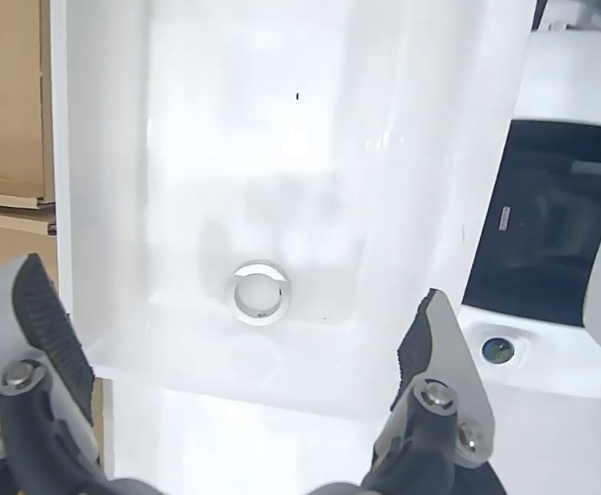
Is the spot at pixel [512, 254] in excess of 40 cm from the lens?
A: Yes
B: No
A

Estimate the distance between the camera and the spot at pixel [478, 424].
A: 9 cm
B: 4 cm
A

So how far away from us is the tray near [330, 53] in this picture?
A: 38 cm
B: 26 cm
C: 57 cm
B

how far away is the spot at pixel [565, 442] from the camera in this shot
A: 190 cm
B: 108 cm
B

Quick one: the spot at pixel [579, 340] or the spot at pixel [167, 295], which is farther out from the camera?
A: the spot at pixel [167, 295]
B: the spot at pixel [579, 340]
B

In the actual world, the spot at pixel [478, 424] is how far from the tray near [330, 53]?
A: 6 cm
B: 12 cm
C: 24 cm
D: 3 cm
C

